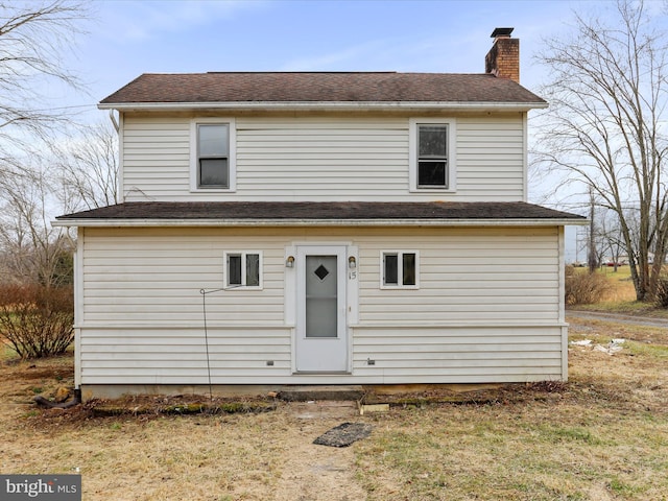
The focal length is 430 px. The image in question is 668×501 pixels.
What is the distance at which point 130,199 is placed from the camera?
8.33 metres

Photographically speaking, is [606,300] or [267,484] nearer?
[267,484]

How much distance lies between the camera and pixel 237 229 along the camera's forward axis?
746 cm

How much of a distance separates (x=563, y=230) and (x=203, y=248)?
633cm

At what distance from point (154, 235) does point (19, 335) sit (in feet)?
21.6

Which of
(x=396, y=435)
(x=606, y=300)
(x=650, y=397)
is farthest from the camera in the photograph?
(x=606, y=300)

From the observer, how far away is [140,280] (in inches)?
293

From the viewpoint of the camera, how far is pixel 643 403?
22.7ft

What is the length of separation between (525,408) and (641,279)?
773 inches

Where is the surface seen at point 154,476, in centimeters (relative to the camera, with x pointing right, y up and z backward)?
(-199, -251, -476)

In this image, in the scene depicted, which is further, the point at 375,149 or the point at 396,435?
the point at 375,149

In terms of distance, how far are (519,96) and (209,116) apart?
615 centimetres

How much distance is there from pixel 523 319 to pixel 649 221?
19.7m

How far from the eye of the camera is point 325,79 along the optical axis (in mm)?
10023

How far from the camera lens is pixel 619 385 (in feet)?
25.7

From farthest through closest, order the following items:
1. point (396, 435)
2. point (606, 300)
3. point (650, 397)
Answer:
point (606, 300) → point (650, 397) → point (396, 435)

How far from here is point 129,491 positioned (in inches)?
175

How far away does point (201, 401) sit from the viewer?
716 cm

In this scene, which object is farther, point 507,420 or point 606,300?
point 606,300

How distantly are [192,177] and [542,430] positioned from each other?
723cm

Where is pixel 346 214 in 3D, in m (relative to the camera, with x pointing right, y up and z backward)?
(0.21, 0.62, -7.36)

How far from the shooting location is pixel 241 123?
8.41m

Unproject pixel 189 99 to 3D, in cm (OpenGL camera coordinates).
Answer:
(-280, 293, -832)
